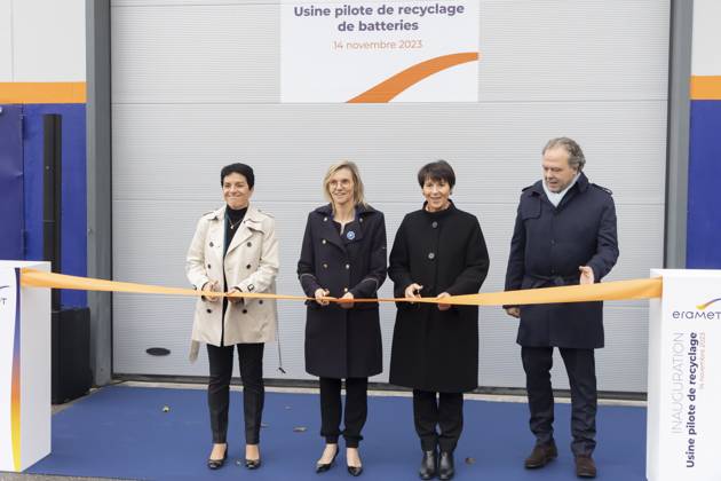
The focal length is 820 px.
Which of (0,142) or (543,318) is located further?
(0,142)

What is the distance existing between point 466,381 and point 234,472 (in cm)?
145

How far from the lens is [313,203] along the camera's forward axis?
681 centimetres

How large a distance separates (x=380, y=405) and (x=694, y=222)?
109 inches

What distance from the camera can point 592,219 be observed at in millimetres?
4586

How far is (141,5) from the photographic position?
694 centimetres

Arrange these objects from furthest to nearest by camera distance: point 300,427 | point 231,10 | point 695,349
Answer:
point 231,10, point 300,427, point 695,349

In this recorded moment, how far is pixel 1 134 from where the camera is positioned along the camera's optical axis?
275 inches

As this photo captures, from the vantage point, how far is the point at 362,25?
21.7 ft

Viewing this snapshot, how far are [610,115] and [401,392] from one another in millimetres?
2773

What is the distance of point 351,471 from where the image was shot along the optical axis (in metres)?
4.73

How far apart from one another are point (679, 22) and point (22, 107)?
5.33 meters

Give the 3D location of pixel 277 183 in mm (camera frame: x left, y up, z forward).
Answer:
(692, 473, 6840)

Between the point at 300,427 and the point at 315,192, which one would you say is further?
the point at 315,192

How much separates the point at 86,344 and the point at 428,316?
10.7 ft

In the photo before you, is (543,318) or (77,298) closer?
(543,318)

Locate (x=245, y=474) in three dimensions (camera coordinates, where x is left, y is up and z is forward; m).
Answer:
(0.66, -1.35, 4.74)

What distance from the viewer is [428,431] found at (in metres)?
4.71

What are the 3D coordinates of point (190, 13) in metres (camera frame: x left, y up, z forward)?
(1.42, 1.90, 6.86)

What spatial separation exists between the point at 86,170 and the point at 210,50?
1434 mm

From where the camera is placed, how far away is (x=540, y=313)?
186 inches

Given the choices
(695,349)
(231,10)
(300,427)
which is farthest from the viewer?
(231,10)

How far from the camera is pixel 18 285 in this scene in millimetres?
4762
